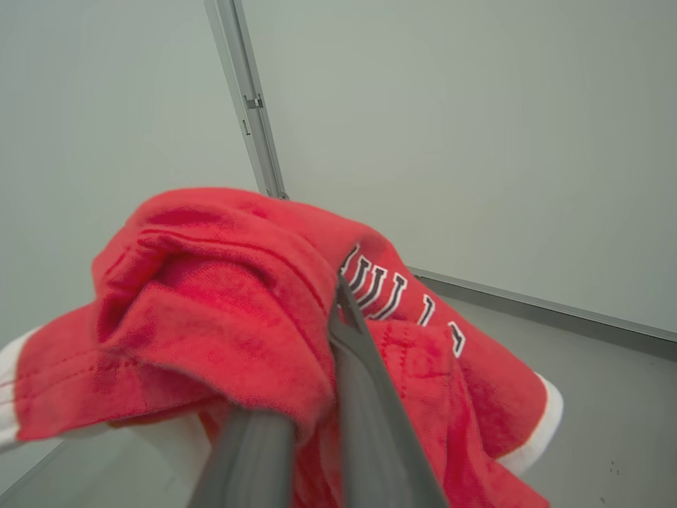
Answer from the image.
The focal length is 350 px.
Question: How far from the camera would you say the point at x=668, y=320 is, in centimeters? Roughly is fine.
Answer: 62 cm.

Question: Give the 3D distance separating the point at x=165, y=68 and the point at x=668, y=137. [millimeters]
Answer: 814 mm.

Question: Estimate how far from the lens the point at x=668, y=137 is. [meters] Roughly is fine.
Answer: 0.50 m.

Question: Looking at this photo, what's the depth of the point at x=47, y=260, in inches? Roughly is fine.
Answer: 20 in.

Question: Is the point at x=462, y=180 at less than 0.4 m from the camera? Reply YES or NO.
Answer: NO.

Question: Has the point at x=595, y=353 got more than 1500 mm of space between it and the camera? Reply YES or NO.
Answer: NO.

